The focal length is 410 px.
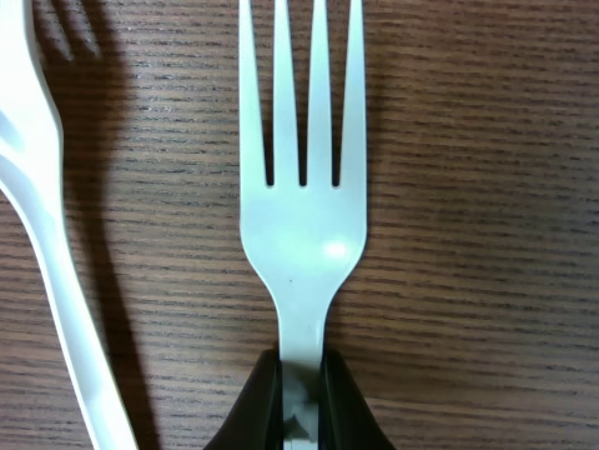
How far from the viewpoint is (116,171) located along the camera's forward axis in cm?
9.2

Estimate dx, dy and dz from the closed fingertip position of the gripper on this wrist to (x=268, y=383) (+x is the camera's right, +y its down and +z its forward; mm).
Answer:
(-6, -5, -20)

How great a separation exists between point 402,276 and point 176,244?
53mm

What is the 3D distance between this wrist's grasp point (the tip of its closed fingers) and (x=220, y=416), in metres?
0.027

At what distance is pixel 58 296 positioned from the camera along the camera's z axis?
0.295 ft

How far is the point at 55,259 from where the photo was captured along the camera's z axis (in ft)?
0.291

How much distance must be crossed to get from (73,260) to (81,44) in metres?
0.047

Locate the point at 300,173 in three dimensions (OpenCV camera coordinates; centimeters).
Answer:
(0.0, -1.1, 8.7)

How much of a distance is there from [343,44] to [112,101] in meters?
0.051

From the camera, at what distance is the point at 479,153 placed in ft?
0.282

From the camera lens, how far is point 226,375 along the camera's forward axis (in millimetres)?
101

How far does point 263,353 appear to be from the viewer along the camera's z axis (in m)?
0.090

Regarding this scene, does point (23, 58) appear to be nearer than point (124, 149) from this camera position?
Yes

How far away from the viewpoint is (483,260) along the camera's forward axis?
90 millimetres

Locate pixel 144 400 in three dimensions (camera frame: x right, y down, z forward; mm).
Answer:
(-40, 45, 104)

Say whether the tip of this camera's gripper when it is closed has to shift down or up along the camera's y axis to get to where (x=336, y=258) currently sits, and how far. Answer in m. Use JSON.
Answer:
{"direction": "up", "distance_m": 0.027}

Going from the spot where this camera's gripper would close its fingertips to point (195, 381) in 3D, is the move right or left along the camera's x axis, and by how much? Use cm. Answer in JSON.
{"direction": "left", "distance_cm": 2.6}

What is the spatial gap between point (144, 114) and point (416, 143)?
0.059 m

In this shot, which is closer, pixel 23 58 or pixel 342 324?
pixel 23 58

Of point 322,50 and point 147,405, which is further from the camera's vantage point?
point 147,405

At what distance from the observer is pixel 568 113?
0.083 metres

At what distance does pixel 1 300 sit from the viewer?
3.97 inches

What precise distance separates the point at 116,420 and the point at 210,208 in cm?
5.7

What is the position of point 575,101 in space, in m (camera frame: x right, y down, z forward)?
(0.057, -0.025, 0.082)

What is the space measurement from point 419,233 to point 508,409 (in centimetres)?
5.0
